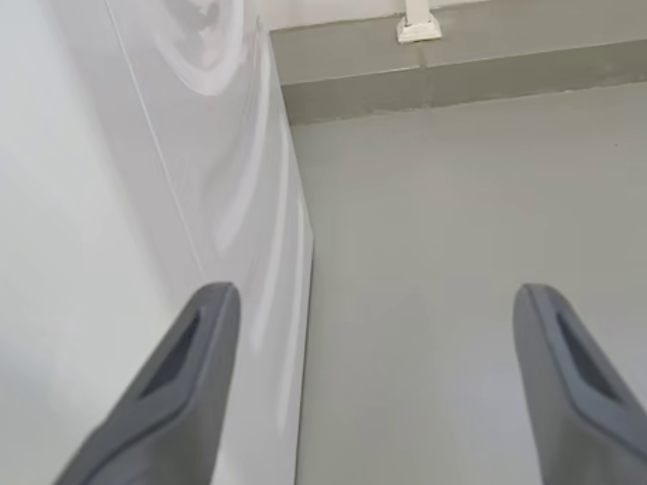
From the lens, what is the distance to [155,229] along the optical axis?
1.130 ft

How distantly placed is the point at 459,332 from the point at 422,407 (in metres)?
0.10

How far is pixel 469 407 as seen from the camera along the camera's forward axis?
613 millimetres

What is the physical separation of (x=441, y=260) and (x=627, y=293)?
0.656 ft

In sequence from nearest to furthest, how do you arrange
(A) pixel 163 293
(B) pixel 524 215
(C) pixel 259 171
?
(A) pixel 163 293 < (C) pixel 259 171 < (B) pixel 524 215

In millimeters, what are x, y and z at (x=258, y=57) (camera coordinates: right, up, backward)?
(-56, 166, -611)

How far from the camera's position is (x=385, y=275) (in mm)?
778

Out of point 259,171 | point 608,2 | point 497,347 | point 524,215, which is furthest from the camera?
point 608,2

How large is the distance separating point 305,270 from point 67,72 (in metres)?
0.48

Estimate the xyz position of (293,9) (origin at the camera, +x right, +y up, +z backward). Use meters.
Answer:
(-0.048, 0.406, -1.175)

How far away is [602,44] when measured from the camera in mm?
994

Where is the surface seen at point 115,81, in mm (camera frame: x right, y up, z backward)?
(-93, 73, -311)

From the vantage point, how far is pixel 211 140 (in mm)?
451

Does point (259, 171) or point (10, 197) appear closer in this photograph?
point (10, 197)

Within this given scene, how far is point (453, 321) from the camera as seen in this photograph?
70.2 centimetres

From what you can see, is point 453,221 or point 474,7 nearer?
point 453,221

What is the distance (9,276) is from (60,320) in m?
0.03

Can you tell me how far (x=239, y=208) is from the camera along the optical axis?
1.649 ft

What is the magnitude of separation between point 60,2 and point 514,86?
87.9cm

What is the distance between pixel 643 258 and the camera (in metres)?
0.72

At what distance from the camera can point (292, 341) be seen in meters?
0.64

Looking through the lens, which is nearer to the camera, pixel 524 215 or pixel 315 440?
pixel 315 440

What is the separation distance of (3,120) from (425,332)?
493 mm
